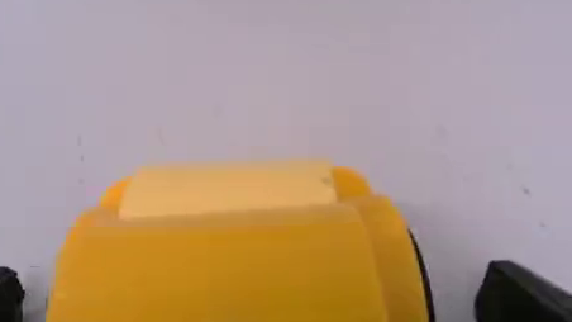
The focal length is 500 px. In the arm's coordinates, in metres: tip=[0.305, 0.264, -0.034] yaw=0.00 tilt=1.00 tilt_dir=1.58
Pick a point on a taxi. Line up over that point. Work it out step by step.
Taxi: at (223, 289)
Going straight down, the gripper lands at: (253, 293)
Offset right in the picture ≈ -0.003 m
Offset up in the picture ≈ -0.006 m
Picture right, in the arm's axes = (cos(yaw), sin(yaw)) = (cos(0.00), sin(0.00)) = (1.000, 0.000)
Picture up, in the arm's axes = (-sin(yaw), cos(yaw)) = (0.000, 1.000)
Move = offset right × picture right + offset up × picture up = -0.003 × (1.000, 0.000) + (-0.006) × (0.000, 1.000) = (-0.003, -0.006) m
Target = tip + move = (0.305, 0.264) + (-0.003, -0.006) = (0.302, 0.258) m
Length of the move = √((-0.003)² + (-0.006)²) = 0.007 m
Lined up before the move (within 0.02 m)? 0.007 < 0.02, so yes
